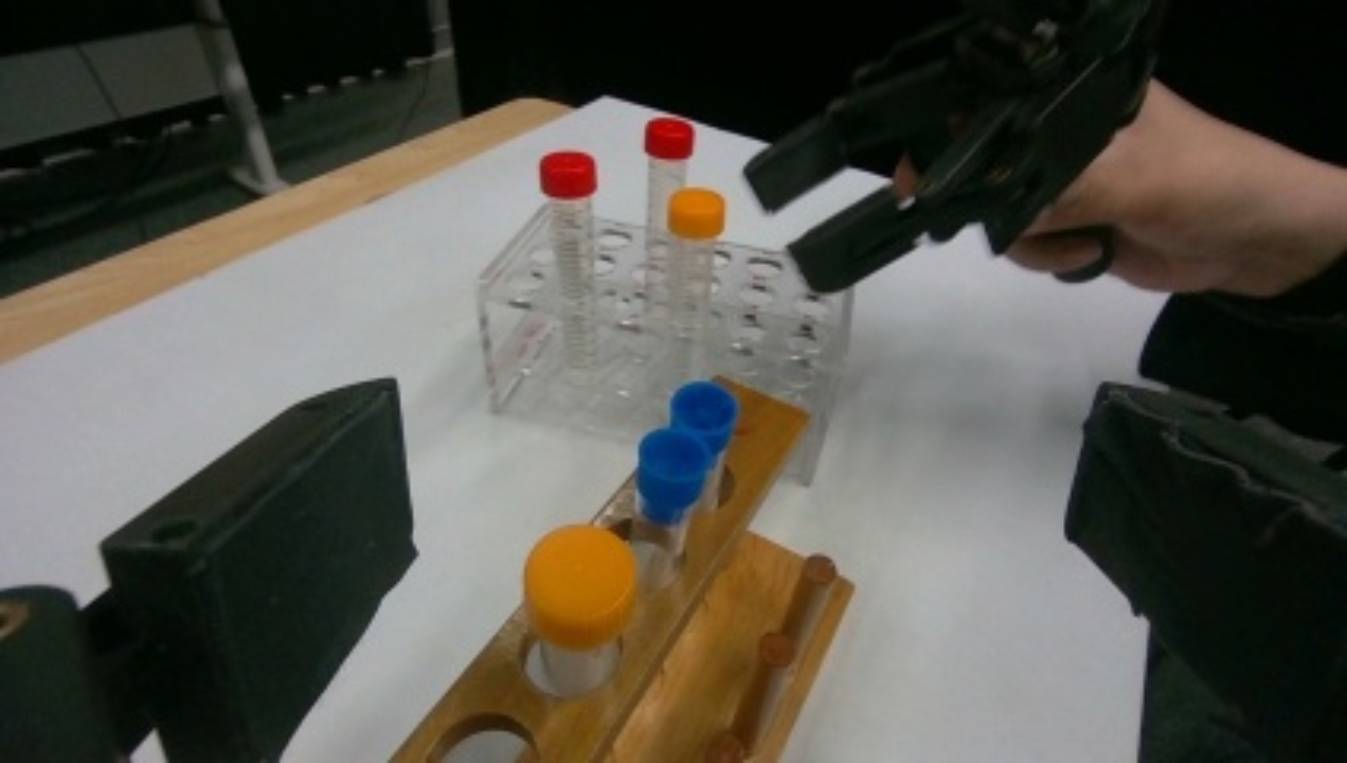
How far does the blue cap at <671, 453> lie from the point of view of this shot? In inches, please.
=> From the viewpoint of this photo, the blue cap at <671, 453> is 6.1 in away.
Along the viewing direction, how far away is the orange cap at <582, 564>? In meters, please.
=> The estimated depth of the orange cap at <582, 564> from the camera is 0.127 m.
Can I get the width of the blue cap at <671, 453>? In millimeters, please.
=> From the image, the width of the blue cap at <671, 453> is estimated at 15 mm.
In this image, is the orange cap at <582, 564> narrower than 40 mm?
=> Yes
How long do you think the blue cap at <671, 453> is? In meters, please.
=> Physically, the blue cap at <671, 453> is about 0.021 m in length.
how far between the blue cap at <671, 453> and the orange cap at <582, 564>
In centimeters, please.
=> Going straight from the blue cap at <671, 453> to the orange cap at <582, 564> covers 3.7 cm.
